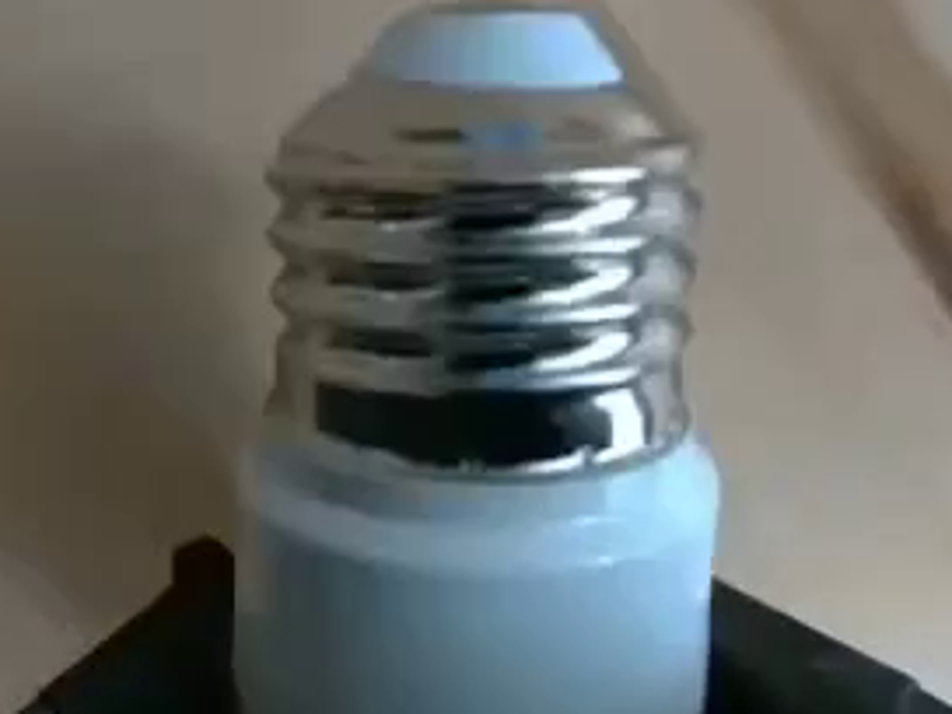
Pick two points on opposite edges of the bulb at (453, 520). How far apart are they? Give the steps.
Physical size ≈ 3.1 cm
Endpoints: (244, 512), (713, 530)
Size in pixels = √((713 − 244)² + (530 − 512)²) = 469 px
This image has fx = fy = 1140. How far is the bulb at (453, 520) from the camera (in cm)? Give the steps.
Depth = focal length × physical size / size in pixels = 1140 × 3.1 / 469 = 7.5 cm
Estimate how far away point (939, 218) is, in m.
0.099
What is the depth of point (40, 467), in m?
0.114
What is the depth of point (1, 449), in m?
0.112
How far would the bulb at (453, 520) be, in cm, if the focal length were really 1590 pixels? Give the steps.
Depth = focal length × physical size / size in pixels = 1590 × 3.1 / 469 = 10.5 cm
